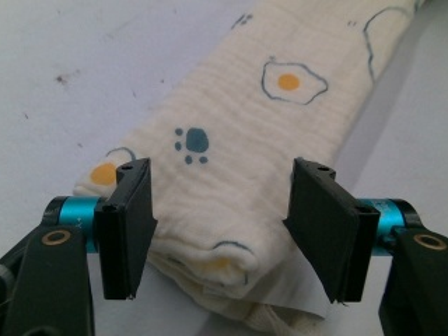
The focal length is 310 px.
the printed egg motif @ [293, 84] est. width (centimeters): 3.0
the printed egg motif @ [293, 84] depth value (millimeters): 140
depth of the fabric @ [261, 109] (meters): 0.132
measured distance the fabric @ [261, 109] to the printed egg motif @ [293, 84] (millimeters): 23
